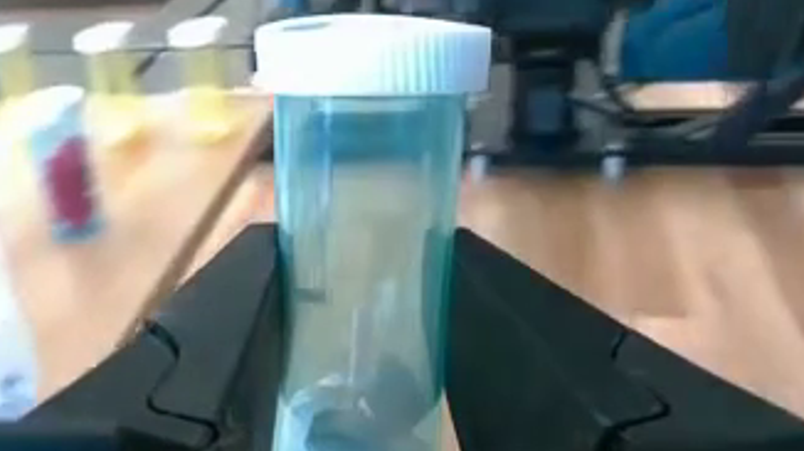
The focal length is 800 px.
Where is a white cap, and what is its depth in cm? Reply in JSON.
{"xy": [356, 55], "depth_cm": 8.5}
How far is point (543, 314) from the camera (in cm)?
7.8
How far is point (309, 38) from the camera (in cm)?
8.7
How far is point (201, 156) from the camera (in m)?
0.407
